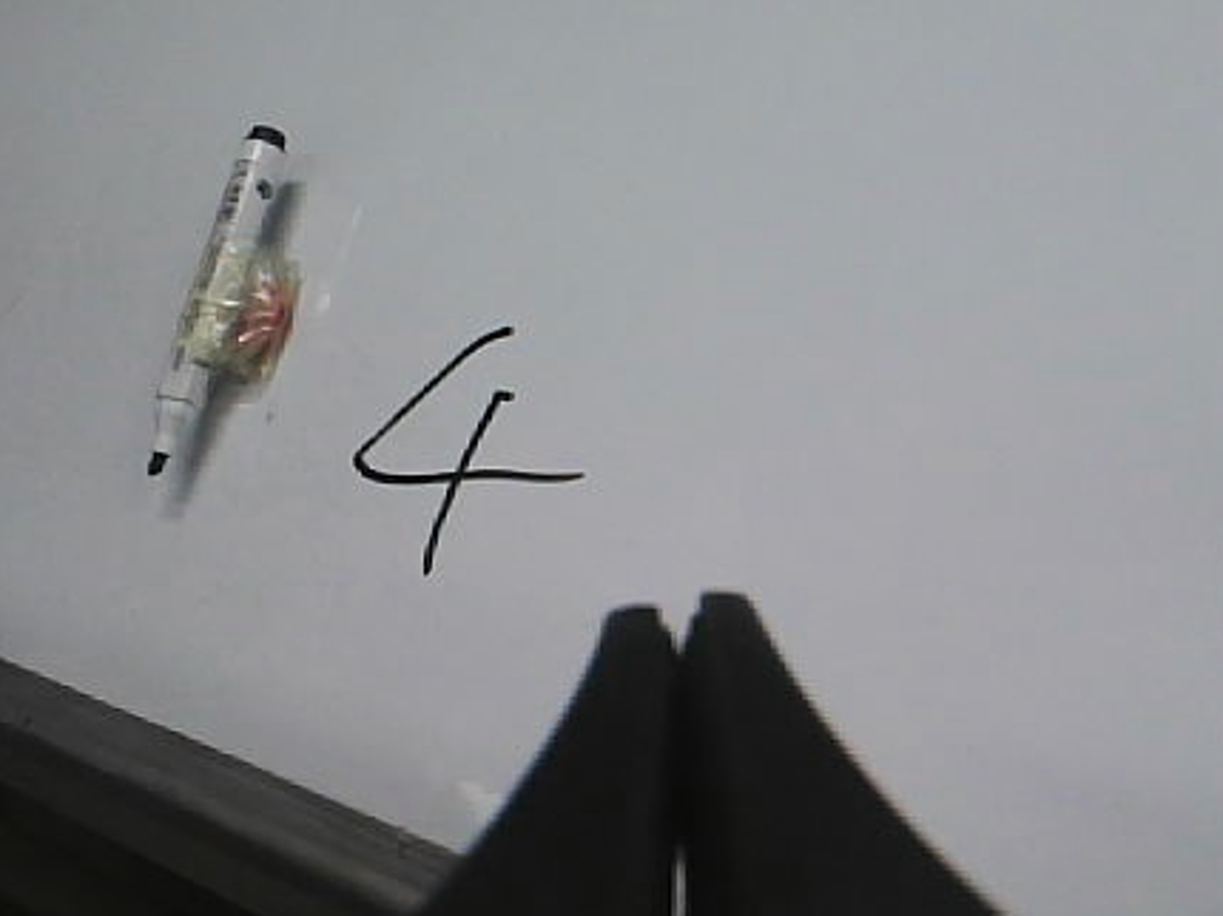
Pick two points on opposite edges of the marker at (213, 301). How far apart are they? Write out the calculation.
True span ~ 12.8 cm
Edge pixels: (156, 473), (270, 130)
Apparent span = sqrt((270 - 156)**2 + (473 - 130)**2) = 361 px
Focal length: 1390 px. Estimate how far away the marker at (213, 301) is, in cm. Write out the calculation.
Distance from the camera = focal length * true span / apparent span = 1390 * 12.8 / 361 = 49.3 cm
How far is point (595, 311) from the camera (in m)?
0.422
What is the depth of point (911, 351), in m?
0.361
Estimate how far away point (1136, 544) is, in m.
0.311
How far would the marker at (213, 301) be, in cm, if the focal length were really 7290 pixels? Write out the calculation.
Distance from the camera = focal length * true span / apparent span = 7290 * 12.8 / 361 = 258.5 cm
